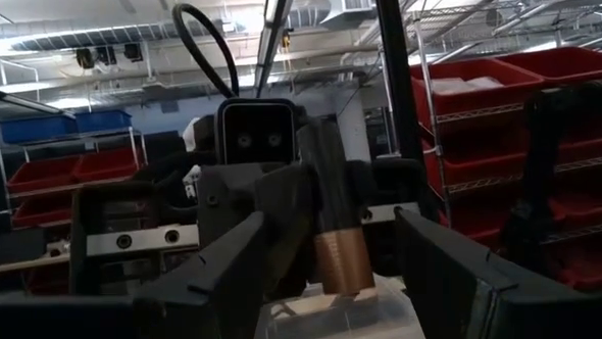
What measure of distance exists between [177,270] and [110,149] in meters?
3.823

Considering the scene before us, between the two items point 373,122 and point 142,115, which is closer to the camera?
point 142,115

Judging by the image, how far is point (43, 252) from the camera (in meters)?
2.290

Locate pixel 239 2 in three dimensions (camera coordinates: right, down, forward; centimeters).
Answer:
(-70.3, -189.9, 373.7)

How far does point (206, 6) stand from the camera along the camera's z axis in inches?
146.20

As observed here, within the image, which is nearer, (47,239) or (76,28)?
(47,239)

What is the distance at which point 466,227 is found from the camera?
5.238 feet

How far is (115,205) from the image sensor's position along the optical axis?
0.160 m

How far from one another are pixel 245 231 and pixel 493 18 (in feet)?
18.006

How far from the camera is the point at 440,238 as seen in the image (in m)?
0.083

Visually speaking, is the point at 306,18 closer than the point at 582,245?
No

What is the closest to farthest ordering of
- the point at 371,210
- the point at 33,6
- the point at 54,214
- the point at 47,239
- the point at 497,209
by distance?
the point at 371,210, the point at 497,209, the point at 47,239, the point at 54,214, the point at 33,6

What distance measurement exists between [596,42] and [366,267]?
644.4 centimetres

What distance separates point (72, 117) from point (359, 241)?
3943mm

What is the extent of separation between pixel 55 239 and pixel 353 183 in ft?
9.868

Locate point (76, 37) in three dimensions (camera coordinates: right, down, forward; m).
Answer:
(-2.486, -1.461, 3.592)

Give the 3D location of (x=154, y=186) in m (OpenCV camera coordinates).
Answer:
(-0.074, 0.008, 0.166)

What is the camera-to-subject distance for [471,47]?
448.3cm

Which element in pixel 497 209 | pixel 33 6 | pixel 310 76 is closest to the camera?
pixel 497 209

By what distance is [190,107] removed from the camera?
15.191 ft

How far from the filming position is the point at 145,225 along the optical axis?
161mm

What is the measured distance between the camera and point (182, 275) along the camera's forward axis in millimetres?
66

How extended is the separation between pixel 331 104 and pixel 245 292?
18.182ft
